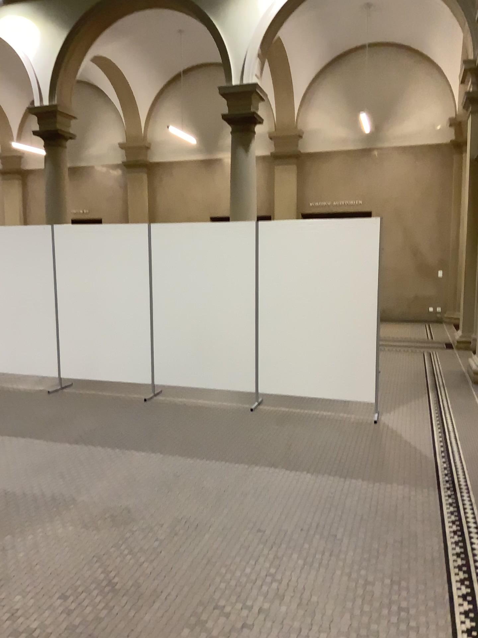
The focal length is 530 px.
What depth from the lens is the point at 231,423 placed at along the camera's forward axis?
4770 mm

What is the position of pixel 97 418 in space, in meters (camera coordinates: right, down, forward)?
(-1.28, 0.97, 4.84)

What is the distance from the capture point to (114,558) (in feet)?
9.10

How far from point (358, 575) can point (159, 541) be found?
108cm

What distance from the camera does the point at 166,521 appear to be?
3164mm

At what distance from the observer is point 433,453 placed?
4.12 m

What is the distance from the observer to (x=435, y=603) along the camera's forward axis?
2.40 metres

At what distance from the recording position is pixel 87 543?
2916mm

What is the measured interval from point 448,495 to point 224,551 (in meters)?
1.58

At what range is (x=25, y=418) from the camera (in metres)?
4.81

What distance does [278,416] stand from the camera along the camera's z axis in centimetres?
493

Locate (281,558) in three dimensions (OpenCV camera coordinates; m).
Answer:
(0.23, 1.28, 2.77)

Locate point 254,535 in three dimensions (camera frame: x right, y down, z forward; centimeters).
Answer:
(9, 126, 300)

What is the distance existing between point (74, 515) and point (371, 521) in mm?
1781

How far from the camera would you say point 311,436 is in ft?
14.8
